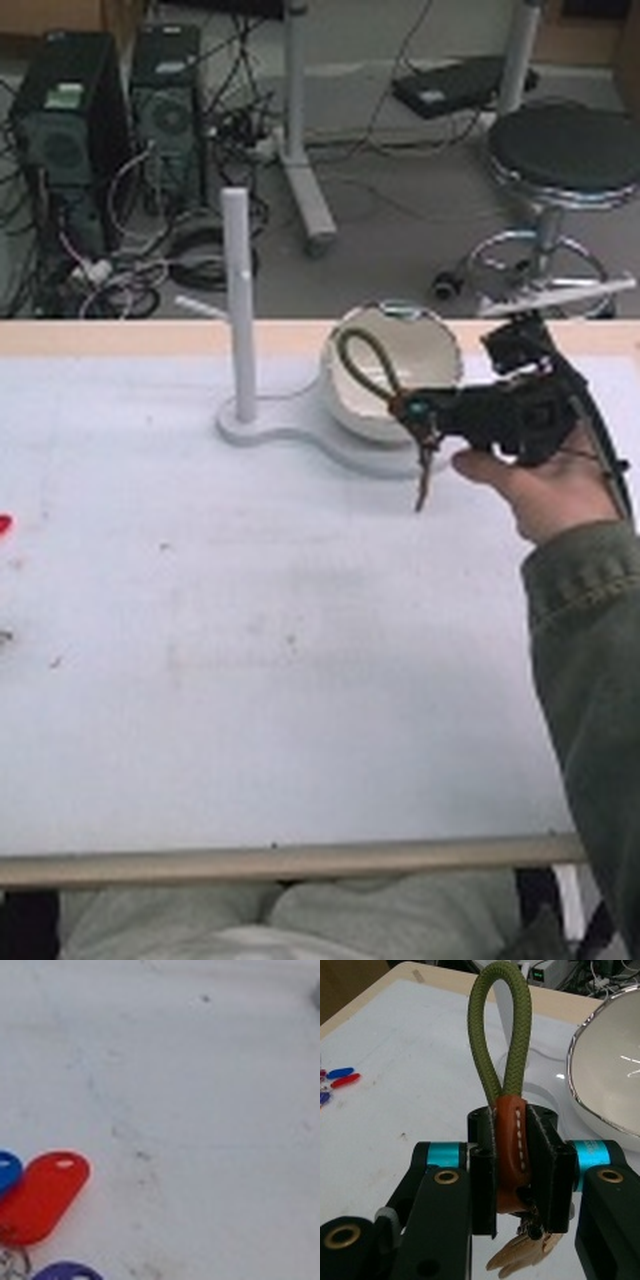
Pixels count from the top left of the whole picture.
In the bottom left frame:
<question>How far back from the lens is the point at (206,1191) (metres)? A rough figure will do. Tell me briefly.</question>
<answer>In camera coordinates, the point at (206,1191) has a depth of 0.26 metres.</answer>
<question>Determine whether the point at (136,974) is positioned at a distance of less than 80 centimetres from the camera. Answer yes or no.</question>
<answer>Yes</answer>
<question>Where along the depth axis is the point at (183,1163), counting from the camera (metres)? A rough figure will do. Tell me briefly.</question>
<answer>The point at (183,1163) appears at a camera distance of 0.27 metres.</answer>
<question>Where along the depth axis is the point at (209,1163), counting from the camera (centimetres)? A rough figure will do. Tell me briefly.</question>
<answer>The point at (209,1163) appears at a camera distance of 27 centimetres.</answer>
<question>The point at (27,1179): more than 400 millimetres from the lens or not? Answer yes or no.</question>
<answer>No</answer>
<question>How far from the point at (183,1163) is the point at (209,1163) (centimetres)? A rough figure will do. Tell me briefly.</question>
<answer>The distance from the point at (209,1163) to the point at (183,1163) is 1 centimetre.</answer>
